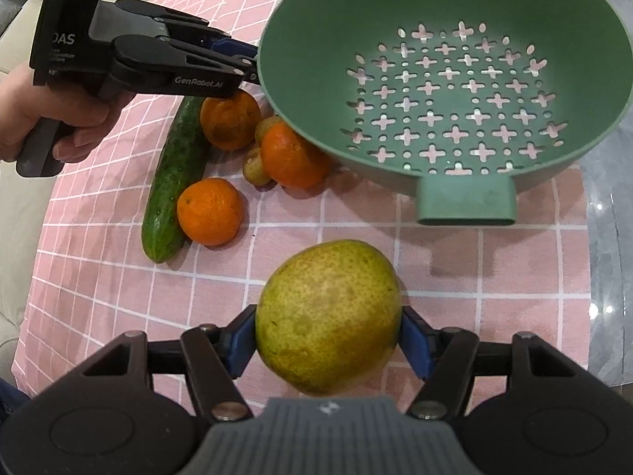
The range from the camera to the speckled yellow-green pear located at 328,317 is 10.8 centimetres.
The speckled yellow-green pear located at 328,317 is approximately 5.7 centimetres in width.
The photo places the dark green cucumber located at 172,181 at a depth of 22.8 centimetres.
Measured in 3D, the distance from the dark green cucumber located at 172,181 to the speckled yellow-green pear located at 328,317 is 17.9 centimetres.
